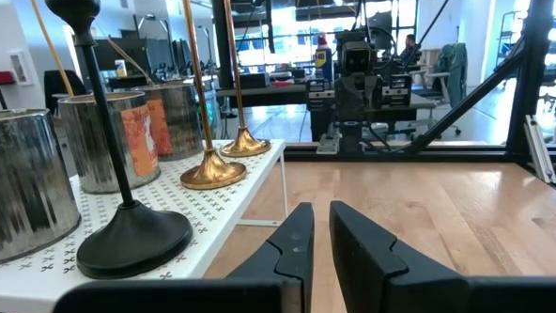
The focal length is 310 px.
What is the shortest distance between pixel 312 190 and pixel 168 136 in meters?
0.31

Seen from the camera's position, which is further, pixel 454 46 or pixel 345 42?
pixel 454 46

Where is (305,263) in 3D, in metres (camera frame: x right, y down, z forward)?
(0.006, 0.023, 0.064)

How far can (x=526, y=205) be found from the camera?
1.528ft

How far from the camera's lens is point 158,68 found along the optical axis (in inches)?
183.53

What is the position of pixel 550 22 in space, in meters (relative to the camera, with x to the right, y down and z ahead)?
(0.521, -0.257, 0.557)

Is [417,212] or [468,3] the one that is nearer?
[417,212]

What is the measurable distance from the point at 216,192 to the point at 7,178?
0.461 feet

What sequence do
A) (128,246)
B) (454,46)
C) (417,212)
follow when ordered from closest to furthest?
(128,246) → (417,212) → (454,46)

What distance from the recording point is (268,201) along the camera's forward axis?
1.804 ft

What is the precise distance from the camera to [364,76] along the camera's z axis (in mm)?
531

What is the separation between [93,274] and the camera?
0.17 m

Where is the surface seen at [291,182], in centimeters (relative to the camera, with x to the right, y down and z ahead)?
(2.9, 5.4, 62.5)

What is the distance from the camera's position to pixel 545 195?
0.49 meters

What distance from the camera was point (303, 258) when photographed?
6.6 cm

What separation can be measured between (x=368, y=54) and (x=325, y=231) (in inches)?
12.32

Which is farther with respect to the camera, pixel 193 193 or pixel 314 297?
pixel 314 297

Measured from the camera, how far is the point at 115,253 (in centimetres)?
17.8

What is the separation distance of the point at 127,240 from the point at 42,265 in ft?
0.18

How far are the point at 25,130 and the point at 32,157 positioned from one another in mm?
17

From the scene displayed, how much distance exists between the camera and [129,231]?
187 millimetres

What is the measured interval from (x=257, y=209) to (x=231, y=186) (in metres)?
0.25

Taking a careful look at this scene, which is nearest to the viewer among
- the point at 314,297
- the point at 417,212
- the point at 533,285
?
the point at 533,285
